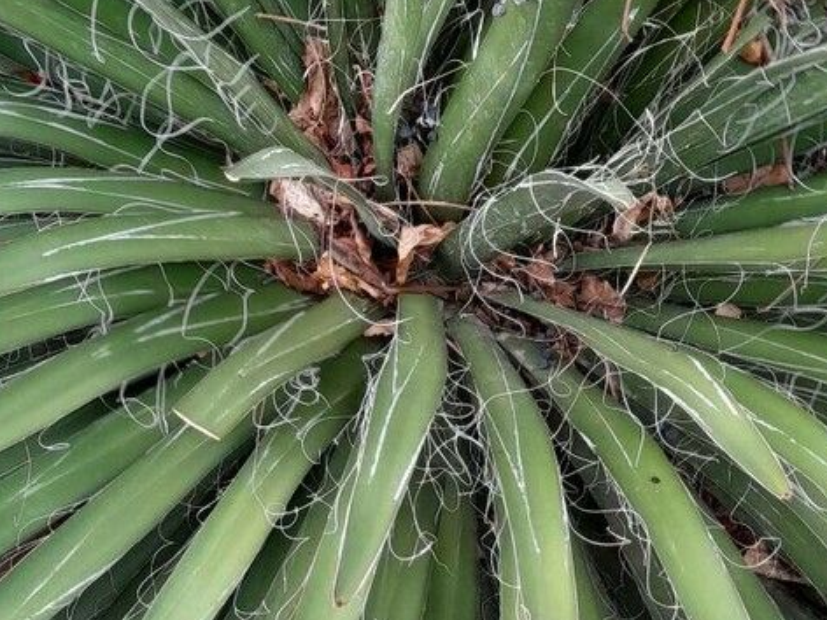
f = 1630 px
Question: What length does the brown dried leaf fragment located at (417, 246) have? Give it in cm.
Answer: Roughly 3.2cm.

Question: Judging by the image, how wide do you think the brown dried leaf fragment located at (417, 246) is? Give it in cm.
Answer: Roughly 1.6cm.

Question: The narrow sword-shaped leaf located at (202, 582) and the brown dried leaf fragment located at (417, 246): distance? Give it in cm.
Answer: Roughly 16.2cm.

